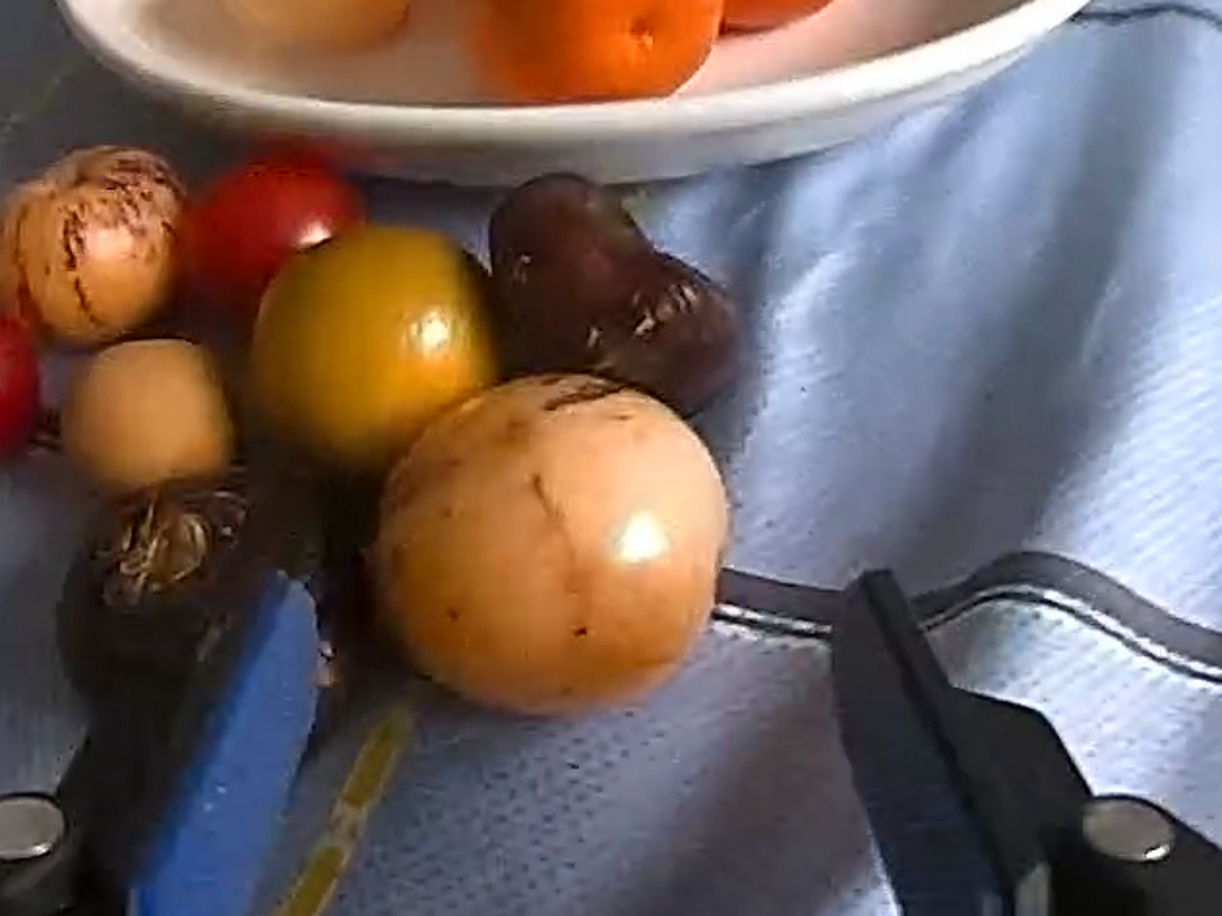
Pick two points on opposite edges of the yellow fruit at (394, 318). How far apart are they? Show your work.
Actual size ≈ 3.6 cm
Edges: (265, 420), (467, 261)
Size in pixels = √((467 - 265)² + (420 - 261)²) = 257 px
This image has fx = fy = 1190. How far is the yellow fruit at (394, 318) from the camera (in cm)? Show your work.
Distance = focal length × actual size / size in pixels = 1190 × 3.6 / 257 = 16.7 cm
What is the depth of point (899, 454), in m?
0.173
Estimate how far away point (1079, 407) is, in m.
0.166
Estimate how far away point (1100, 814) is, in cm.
7.0
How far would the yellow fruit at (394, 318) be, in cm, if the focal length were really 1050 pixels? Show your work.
Distance = focal length × actual size / size in pixels = 1050 × 3.6 / 257 = 14.7 cm
